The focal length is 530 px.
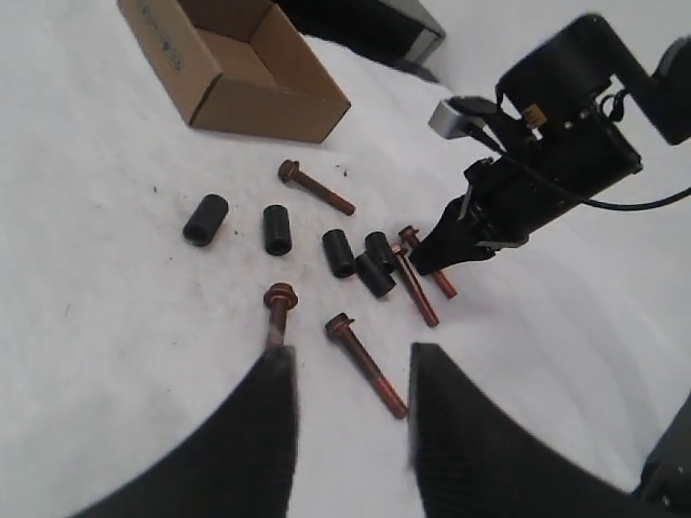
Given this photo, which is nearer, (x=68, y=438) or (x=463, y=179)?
(x=68, y=438)

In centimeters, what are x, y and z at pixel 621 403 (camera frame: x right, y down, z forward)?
(25.4, 15.5, 49.8)

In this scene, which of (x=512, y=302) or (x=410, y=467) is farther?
(x=512, y=302)

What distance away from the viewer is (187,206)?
333 mm

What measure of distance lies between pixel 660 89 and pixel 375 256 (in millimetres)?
209

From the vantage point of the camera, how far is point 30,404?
207 millimetres

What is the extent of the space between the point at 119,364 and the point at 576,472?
0.215m

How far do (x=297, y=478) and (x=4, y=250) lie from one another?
0.556 feet

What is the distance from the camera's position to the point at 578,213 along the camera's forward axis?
30.81 inches

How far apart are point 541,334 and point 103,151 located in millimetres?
401

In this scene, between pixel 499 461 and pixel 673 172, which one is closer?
pixel 499 461

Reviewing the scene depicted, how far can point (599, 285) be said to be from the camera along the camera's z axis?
2.252 ft

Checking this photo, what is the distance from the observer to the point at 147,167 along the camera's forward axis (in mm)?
335

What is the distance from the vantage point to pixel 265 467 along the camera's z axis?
8.2 cm

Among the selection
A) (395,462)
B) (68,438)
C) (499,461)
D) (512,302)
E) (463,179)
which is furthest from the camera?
(463,179)

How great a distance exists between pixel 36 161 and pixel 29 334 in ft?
0.350

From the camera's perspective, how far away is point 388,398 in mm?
318

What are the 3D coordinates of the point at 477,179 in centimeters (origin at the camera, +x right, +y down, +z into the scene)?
(9.5, -4.1, 38.5)

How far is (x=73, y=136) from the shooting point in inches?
12.40

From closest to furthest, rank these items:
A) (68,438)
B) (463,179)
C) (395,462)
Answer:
(68,438) → (395,462) → (463,179)

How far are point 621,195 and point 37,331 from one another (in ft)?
2.411

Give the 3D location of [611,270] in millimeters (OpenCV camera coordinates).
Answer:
(374, 48, 758)

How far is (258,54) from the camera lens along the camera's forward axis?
53.9 cm
